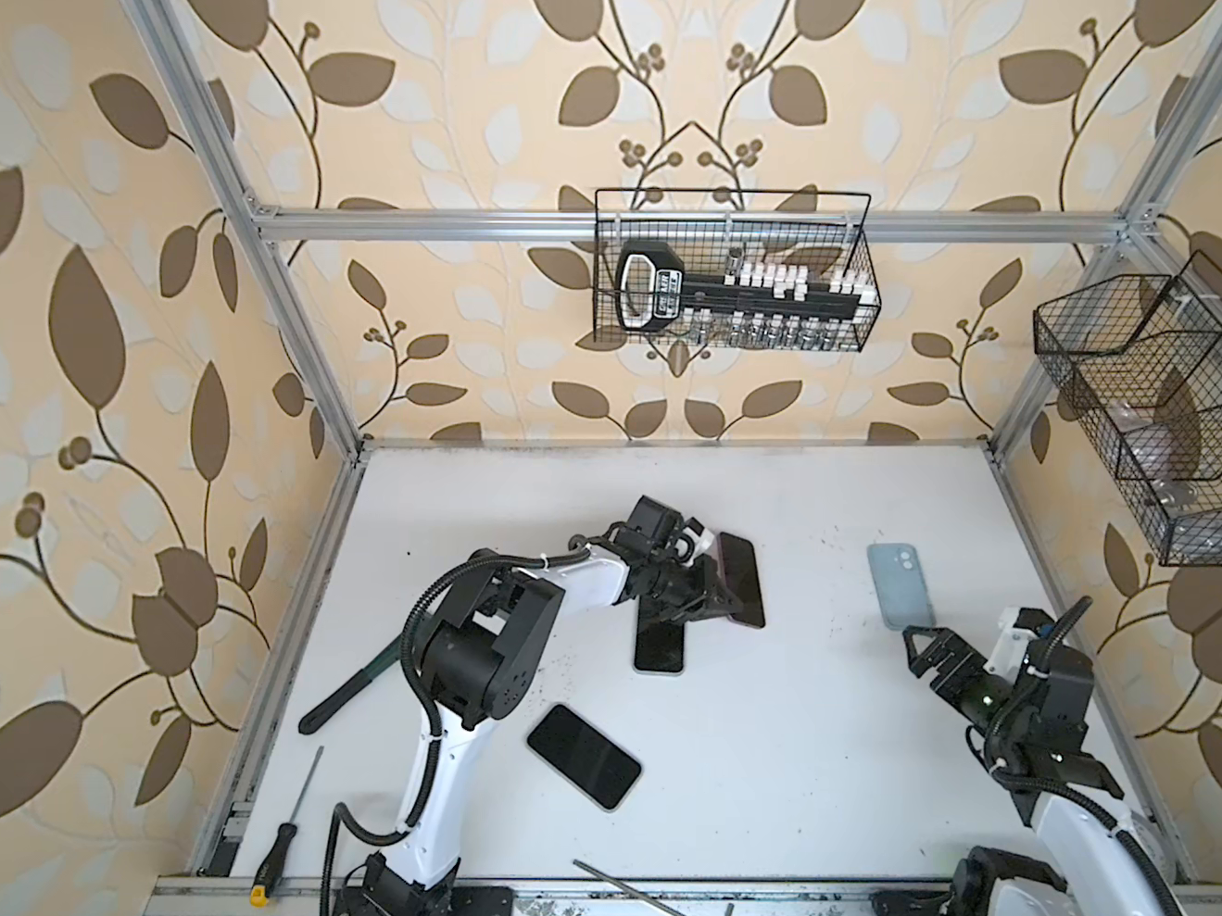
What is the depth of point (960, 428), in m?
1.231
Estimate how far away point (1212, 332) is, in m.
0.769
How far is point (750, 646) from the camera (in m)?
0.964
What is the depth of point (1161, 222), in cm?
89.5
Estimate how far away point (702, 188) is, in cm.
90.6
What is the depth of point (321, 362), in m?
1.120
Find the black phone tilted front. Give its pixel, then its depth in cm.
(562, 738), 88.1 cm
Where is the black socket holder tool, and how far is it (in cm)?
(653, 292), 85.2 cm
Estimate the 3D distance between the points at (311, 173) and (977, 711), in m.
1.049
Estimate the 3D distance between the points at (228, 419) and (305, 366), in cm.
22.5
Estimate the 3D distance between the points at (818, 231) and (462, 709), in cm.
75.2
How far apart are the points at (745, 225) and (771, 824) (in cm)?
76.8
